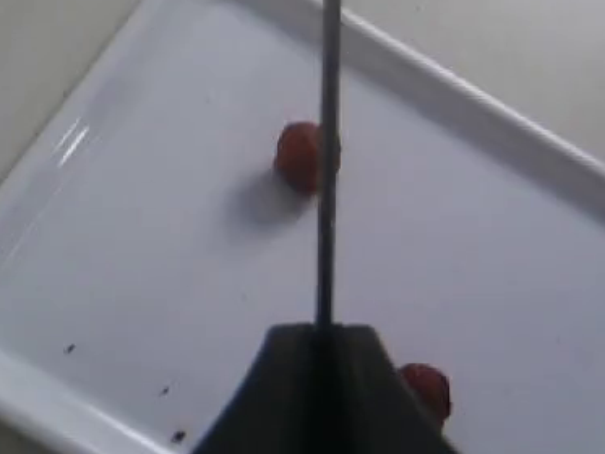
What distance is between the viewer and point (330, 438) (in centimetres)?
10.3

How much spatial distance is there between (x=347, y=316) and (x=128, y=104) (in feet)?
0.371

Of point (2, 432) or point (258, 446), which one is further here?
point (2, 432)

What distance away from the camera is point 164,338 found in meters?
0.280

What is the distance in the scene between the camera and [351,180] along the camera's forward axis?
30.9 centimetres

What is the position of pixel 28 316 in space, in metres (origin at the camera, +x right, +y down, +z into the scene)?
(-0.091, 0.030, 0.272)

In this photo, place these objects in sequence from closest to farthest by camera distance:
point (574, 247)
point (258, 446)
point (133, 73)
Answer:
point (258, 446)
point (133, 73)
point (574, 247)

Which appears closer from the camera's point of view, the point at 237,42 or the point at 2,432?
the point at 2,432

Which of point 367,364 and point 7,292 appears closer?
point 367,364

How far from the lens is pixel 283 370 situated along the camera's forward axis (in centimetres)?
10.0

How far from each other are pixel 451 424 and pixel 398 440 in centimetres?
21.9

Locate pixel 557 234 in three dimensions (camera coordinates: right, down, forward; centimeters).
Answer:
(10.4, 0.3, 32.4)

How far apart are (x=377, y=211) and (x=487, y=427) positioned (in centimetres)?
8.9

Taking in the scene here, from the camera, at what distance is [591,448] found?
0.305m

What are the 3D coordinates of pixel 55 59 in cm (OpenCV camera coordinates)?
(-9.2, -6.3, 29.7)

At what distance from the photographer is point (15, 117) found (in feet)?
0.946

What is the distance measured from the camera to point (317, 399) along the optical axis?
102 millimetres

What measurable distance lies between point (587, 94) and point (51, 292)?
0.776 feet

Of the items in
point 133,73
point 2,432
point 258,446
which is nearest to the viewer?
point 258,446

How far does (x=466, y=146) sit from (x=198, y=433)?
0.153 meters

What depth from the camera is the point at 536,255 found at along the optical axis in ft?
1.048

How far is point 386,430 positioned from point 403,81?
0.830ft

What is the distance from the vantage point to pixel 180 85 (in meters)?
0.303
